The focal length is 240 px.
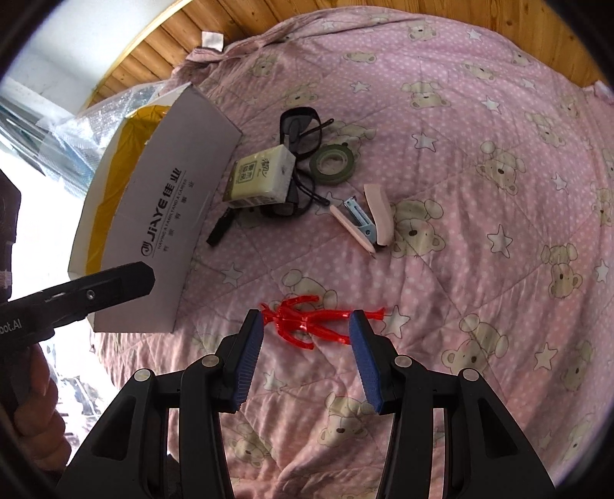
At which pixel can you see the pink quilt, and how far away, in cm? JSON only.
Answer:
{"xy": [480, 238], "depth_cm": 16.6}

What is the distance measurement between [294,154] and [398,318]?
0.191 meters

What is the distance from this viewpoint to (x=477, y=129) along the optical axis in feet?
0.598

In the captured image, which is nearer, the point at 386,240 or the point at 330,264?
the point at 386,240

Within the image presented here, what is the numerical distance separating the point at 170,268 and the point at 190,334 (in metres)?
0.086

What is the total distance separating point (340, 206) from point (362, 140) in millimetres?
83

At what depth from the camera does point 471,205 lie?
175mm

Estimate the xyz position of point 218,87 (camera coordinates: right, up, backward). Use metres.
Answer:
(-0.169, 0.327, -0.357)

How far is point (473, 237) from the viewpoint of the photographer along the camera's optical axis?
16.9cm

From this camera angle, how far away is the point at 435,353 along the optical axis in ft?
0.529

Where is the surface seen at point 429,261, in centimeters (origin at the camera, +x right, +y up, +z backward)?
(10.7, -0.6, -18.0)

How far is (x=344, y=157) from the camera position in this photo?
230 millimetres

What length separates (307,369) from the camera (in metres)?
0.198

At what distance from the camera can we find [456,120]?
19.4cm

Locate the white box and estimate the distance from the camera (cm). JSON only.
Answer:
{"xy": [161, 223], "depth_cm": 23.2}

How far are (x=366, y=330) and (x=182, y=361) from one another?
0.263 metres

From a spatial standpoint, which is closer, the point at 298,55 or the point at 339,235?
the point at 339,235

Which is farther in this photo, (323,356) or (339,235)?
(339,235)

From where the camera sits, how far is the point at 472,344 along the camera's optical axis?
15.0cm
